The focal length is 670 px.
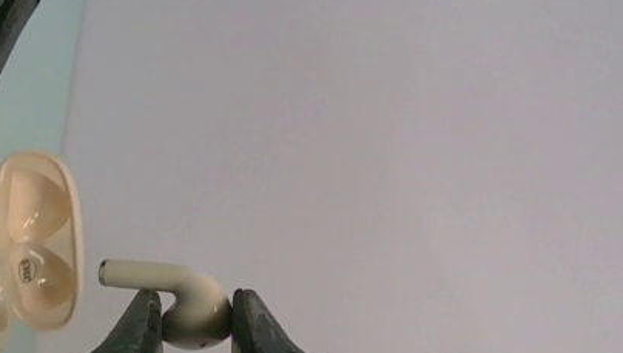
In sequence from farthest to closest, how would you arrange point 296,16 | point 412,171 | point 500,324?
point 296,16
point 412,171
point 500,324

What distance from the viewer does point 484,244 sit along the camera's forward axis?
2.627ft

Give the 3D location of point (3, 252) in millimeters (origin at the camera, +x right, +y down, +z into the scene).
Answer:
(-80, 20, 162)

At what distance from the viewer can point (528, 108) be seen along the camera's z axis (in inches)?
33.39

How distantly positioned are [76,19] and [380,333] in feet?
1.855

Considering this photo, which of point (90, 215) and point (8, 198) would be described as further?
point (90, 215)

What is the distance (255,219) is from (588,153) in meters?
0.392

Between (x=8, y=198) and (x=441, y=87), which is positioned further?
(x=441, y=87)

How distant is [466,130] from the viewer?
33.13 inches

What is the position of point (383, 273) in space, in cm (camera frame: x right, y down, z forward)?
(8.0, 11.4, 79.1)

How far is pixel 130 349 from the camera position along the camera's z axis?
0.098 metres

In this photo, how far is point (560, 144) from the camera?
0.835 meters

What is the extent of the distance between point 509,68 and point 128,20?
49.3 centimetres

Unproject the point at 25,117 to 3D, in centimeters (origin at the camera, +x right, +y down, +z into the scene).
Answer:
(-33.0, -6.9, 73.0)

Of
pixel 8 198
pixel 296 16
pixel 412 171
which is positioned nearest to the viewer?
pixel 8 198

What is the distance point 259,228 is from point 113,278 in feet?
2.138

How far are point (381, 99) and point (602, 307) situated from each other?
0.341 meters

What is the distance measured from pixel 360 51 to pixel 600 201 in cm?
33.0

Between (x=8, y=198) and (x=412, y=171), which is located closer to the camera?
(x=8, y=198)

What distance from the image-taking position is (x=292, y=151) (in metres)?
0.836

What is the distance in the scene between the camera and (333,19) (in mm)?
889

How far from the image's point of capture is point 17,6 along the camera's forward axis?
0.155 meters

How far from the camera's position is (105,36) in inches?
34.98
